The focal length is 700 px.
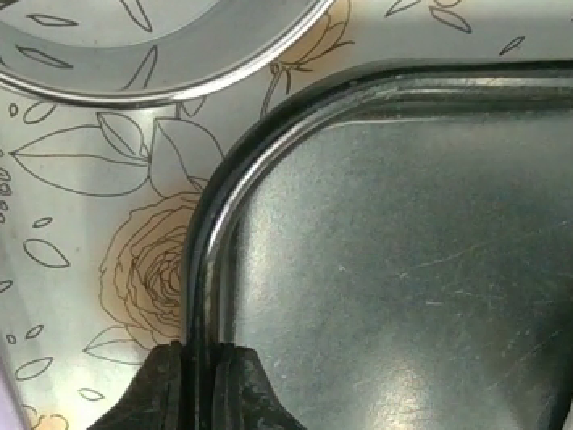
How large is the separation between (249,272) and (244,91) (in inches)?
1.54

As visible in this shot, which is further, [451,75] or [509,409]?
[509,409]

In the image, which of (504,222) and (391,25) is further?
(504,222)

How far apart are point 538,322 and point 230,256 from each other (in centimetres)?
8.7

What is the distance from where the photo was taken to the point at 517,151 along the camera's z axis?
161 millimetres

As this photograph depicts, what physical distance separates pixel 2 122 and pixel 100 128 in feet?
0.058

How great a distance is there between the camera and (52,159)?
128 mm

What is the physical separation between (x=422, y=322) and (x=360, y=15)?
7.5cm

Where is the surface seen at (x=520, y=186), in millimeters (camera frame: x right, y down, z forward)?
(53, -6, 165)

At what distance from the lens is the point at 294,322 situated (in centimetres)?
16.0

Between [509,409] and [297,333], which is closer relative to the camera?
[297,333]

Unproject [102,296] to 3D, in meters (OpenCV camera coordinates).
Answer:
(-0.039, 0.017, 0.142)

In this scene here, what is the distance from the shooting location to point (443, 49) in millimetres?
147

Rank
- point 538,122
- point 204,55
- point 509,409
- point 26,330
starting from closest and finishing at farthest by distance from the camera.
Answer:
point 204,55
point 26,330
point 538,122
point 509,409

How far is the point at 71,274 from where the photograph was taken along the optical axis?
138mm

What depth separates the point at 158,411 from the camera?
9.6 cm

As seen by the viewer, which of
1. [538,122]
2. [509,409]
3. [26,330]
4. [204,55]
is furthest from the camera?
[509,409]

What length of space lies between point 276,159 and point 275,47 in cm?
2.8

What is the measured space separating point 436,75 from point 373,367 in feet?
0.248

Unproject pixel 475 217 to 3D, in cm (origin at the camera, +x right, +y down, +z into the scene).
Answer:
(4.3, 0.1, 16.5)

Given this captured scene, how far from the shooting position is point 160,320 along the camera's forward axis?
0.149m

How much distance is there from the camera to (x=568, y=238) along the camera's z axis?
0.176m

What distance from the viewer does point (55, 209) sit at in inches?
5.18
